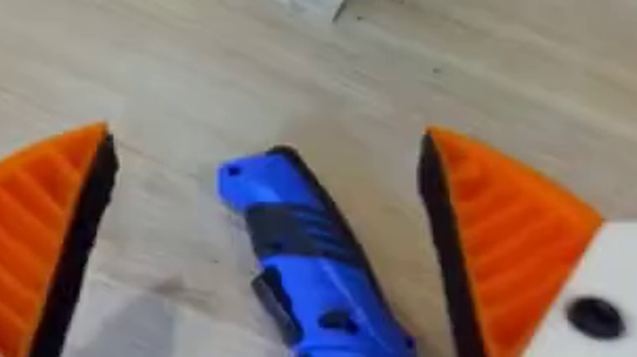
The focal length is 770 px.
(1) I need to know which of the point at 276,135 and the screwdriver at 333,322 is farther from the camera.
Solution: That would be the point at 276,135.
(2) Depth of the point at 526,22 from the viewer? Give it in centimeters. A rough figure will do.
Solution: The point at 526,22 sits about 48cm away.
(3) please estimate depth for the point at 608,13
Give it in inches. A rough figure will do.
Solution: Estimated at 19in.
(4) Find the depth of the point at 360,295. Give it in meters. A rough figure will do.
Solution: 0.35m from the camera.
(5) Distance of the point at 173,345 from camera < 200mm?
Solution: No
